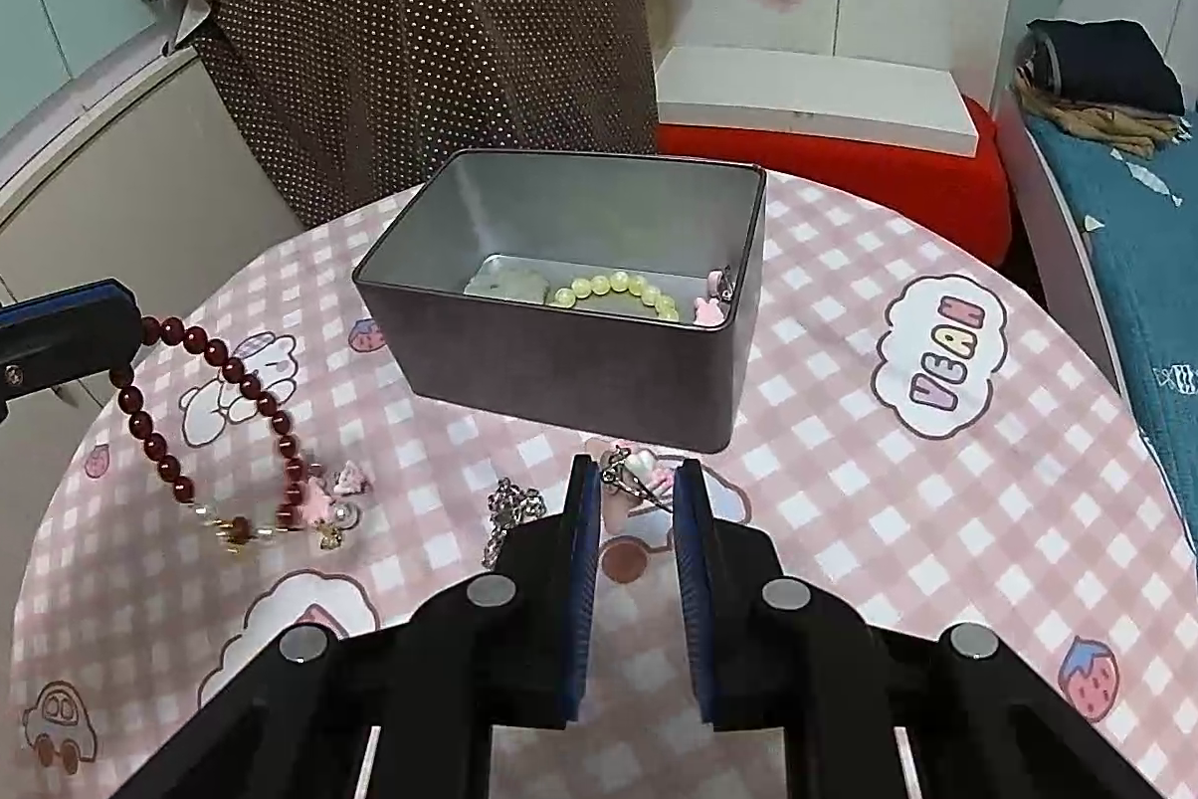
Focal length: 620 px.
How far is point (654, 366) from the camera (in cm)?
19.8
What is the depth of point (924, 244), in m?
0.295
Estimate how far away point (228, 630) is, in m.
0.184
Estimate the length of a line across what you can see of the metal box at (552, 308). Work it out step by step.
Real size ≈ 11.5 cm
Edge pixels: (534, 419), (579, 154)
Size in pixels = √((579 − 534)² + (419 − 154)²) = 269 px
